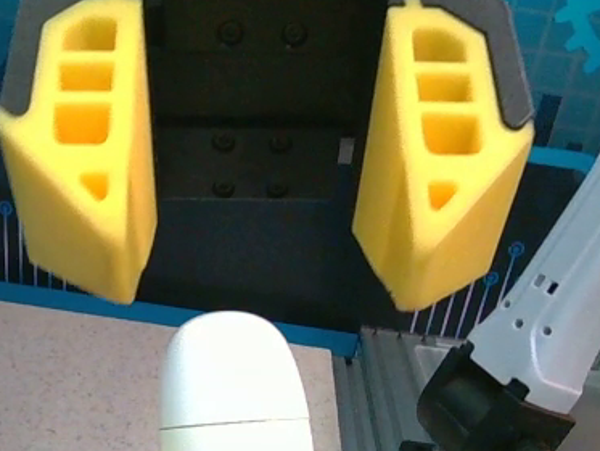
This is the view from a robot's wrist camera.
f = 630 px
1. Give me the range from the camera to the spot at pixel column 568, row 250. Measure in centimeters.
39.8cm
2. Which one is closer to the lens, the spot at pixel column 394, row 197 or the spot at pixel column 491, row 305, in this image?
the spot at pixel column 394, row 197
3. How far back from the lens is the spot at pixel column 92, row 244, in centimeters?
10.3cm
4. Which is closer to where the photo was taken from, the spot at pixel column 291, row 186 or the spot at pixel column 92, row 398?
the spot at pixel column 291, row 186
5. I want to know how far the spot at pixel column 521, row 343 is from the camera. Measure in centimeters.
39.7cm
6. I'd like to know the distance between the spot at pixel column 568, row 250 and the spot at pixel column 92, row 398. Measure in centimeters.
40.8cm
